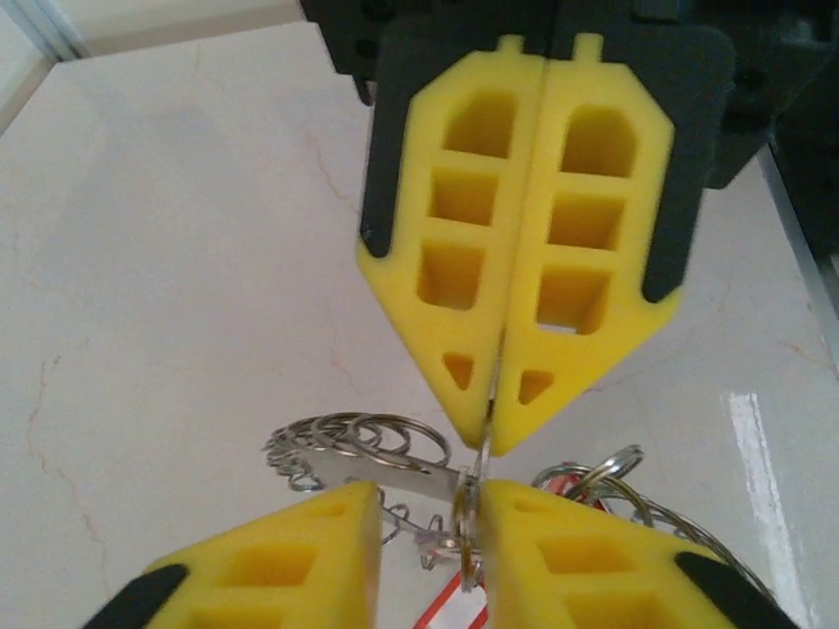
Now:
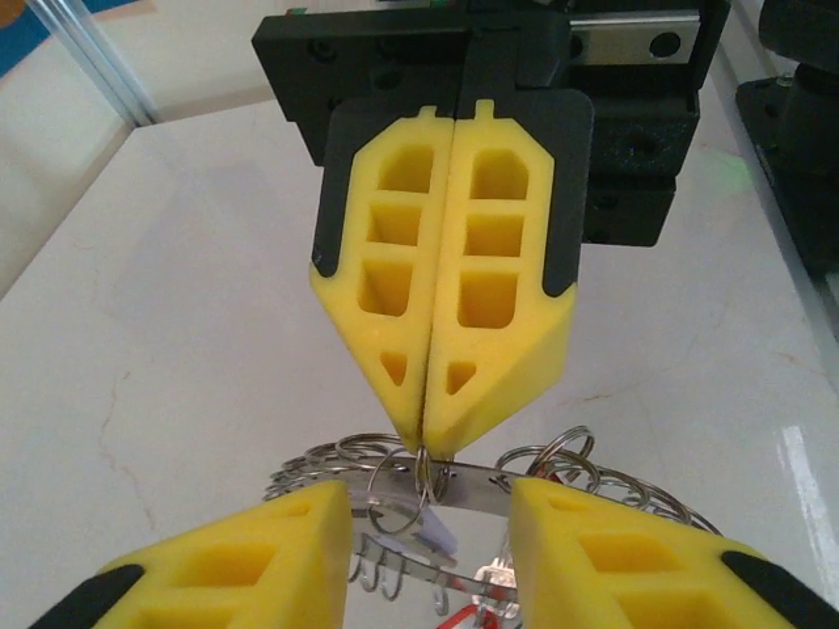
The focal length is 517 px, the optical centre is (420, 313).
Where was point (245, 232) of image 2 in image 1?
[192, 192]
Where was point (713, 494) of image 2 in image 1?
[715, 500]
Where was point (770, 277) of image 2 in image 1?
[773, 257]
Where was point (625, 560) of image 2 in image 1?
on the gripper
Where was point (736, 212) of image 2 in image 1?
[736, 184]
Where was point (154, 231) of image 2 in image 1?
[84, 187]
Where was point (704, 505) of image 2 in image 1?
[705, 511]
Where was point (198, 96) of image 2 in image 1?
[132, 27]
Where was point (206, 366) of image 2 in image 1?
[150, 348]
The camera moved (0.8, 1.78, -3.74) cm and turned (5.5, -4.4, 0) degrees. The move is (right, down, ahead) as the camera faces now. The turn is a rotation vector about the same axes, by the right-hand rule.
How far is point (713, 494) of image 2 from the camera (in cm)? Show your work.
In image 1: (715, 500)
Lens distortion: small
Corrected for the turn = (715, 500) rotated by (-5.5, 4.4, 0) degrees = (784, 570)
Shift in y = 570 − 494 = 76 px
Pixels from centre = 570 − 313 = 257 px
Depth = (focal length × move down − pixels from centre × move ahead) / shift = (517 × 1.78 − 257 × (-3.74)) / 76 = (920.26 − (-961.18)) / 76 = 1881.44 / 76 = 24.8 cm
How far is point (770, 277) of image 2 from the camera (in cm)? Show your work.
In image 1: (773, 257)
Lens distortion: small
Corrected for the turn = (773, 257) rotated by (-5.5, 4.4, 0) degrees = (832, 305)
Shift in x = 832 − 770 = 62 px
Pixels from centre = 832 − 420 = 412 px
Depth = (focal length × move right − pixels from centre × move ahead) / shift = (517 × 0.8 − 412 × (-3.74)) / 62 = (413.6 − (-1540.88)) / 62 = 1954.48 / 62 = 31.5 cm
